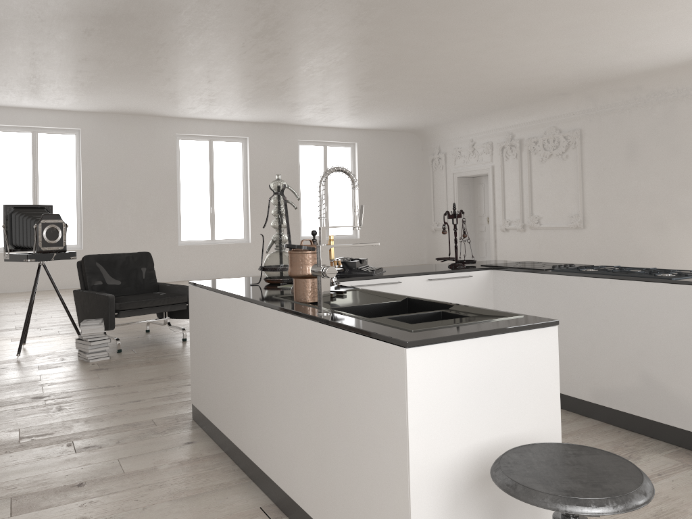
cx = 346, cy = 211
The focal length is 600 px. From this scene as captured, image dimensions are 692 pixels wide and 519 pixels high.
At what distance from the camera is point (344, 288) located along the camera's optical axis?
10.4ft

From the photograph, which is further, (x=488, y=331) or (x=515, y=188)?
(x=515, y=188)

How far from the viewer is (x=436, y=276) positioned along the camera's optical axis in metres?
4.14

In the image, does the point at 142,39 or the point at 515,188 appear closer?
the point at 142,39

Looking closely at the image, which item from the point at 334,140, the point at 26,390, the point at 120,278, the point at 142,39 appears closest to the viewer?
the point at 26,390

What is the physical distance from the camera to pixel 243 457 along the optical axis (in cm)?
300

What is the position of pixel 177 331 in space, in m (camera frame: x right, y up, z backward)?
(-2.01, -1.43, -7.13)

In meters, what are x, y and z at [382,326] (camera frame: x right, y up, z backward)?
(0.12, -0.38, -1.99)

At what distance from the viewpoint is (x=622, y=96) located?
11705 mm

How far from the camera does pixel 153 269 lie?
705cm

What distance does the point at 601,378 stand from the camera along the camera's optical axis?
3590mm

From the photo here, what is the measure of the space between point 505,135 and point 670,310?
38.4 feet

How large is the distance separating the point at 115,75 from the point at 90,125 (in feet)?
11.7

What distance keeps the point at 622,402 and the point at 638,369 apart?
0.78ft

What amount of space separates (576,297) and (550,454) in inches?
89.0

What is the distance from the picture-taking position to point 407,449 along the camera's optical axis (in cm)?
174

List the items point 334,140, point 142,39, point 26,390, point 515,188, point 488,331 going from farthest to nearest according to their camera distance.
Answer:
point 334,140 > point 515,188 > point 142,39 > point 26,390 > point 488,331

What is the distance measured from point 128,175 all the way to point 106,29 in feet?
20.4

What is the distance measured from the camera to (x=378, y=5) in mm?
7094

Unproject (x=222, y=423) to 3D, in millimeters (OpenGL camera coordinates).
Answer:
(-677, -1162, -3280)

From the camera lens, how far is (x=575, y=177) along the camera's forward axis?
12774mm

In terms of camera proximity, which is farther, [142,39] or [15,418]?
[142,39]

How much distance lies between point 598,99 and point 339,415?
11.7 meters
